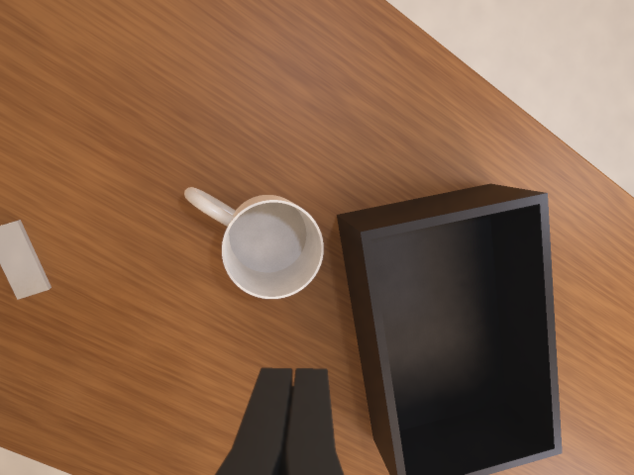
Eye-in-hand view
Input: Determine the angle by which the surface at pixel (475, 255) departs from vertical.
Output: 90°
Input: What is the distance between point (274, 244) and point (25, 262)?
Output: 21.0 centimeters
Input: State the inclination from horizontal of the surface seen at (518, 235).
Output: 90°
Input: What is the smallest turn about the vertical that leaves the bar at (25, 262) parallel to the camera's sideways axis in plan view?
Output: 74°
